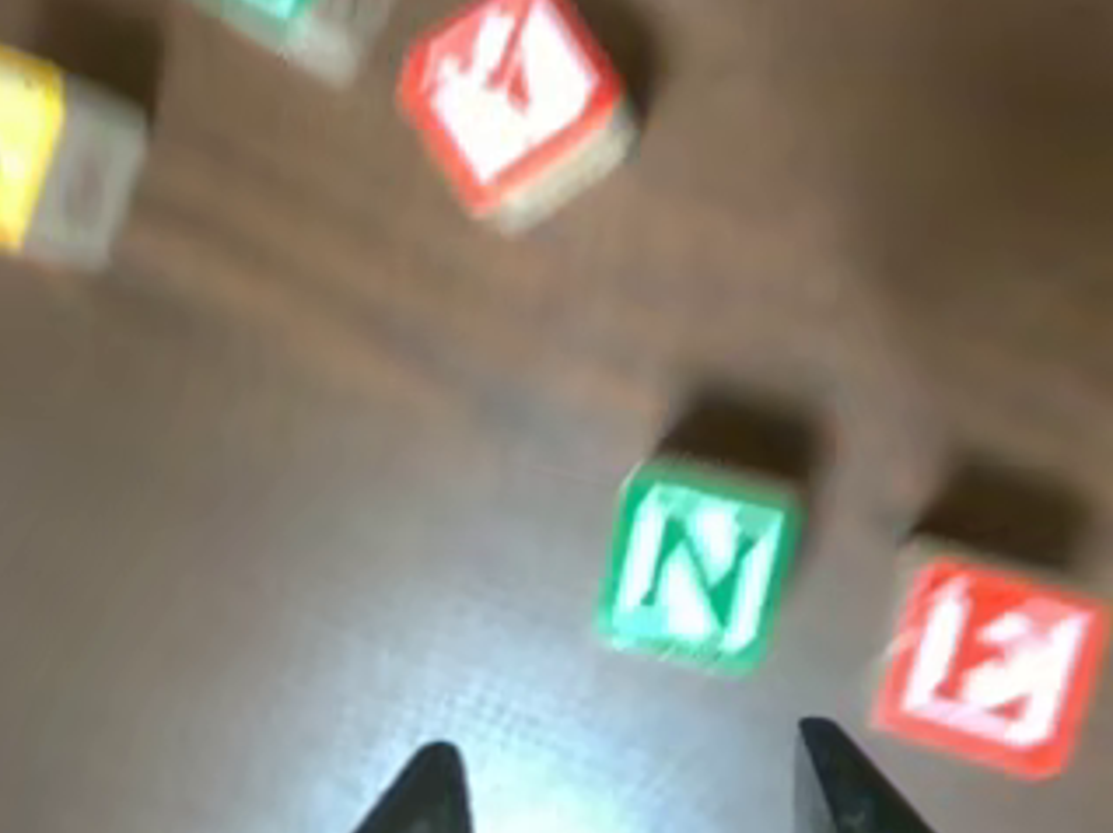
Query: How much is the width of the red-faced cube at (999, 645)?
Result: 0.033 m
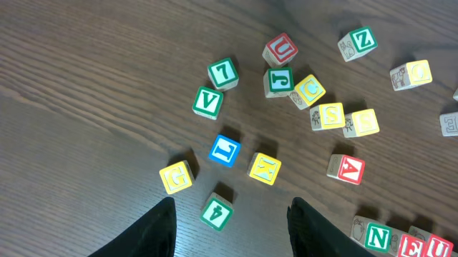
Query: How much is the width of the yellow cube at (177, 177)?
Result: 0.033 m
